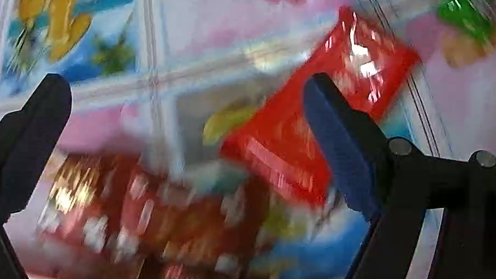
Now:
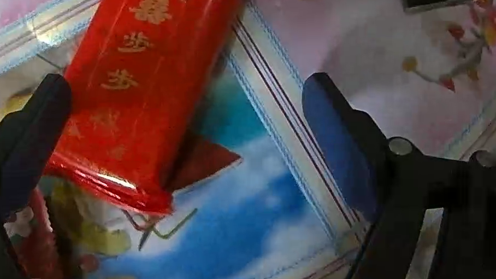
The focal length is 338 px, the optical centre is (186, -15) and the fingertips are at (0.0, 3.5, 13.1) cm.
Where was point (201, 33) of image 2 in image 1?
[391, 85]
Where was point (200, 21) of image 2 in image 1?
[392, 77]
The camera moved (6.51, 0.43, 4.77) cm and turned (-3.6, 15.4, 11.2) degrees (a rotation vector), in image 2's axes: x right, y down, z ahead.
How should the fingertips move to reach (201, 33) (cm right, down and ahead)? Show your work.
Same point in image 1: (391, 85)
Lens distortion: too large to triangulate
Depth ≈ 11.9 cm
Right of the camera = (x - centre x) * depth / focal length = (201 - 186) * 11.9 / 338 = 0.5 cm
Down from the camera = (y - centre y) * depth / focal length = (33 - (-15)) * 11.9 / 338 = 1.7 cm
Offset = (right, down, depth) - fingertips = (0.5, 1.7, 11.9) - (0.0, 3.5, 13.1) = (0.5, -1.8, -1.2) cm
Would the fingertips close on that exact spot? no
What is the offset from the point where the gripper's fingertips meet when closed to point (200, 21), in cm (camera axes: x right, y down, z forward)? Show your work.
Same point in image 1: (392, 77)
Lens distortion: too large to triangulate
Depth ≈ 12.2 cm
Right of the camera = (x - centre x) * depth / focal length = (200 - 186) * 12.2 / 338 = 0.5 cm
Down from the camera = (y - centre y) * depth / focal length = (21 - (-15)) * 12.2 / 338 = 1.3 cm
Offset = (right, down, depth) - fingertips = (0.5, 1.3, 12.2) - (0.0, 3.5, 13.1) = (0.5, -2.2, -0.9) cm
Would the fingertips close on that exact spot? no
